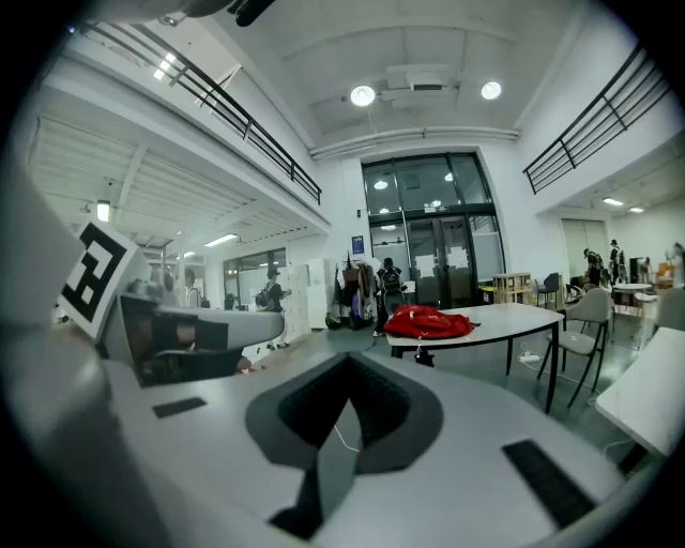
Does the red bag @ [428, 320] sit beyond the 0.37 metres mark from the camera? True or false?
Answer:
true
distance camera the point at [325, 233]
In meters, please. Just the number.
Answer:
4.2
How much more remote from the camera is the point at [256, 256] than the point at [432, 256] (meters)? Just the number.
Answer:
1.3
